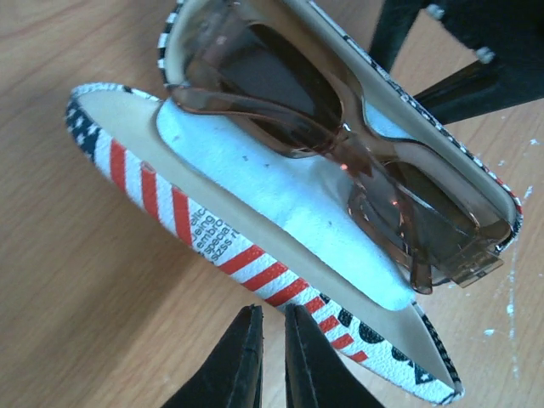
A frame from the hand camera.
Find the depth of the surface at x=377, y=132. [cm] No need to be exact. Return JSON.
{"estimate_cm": 11}
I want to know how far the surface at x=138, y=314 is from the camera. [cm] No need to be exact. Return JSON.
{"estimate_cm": 12}
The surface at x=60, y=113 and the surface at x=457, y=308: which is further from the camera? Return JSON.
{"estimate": "surface at x=457, y=308"}
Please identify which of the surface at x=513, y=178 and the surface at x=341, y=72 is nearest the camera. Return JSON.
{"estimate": "surface at x=341, y=72"}
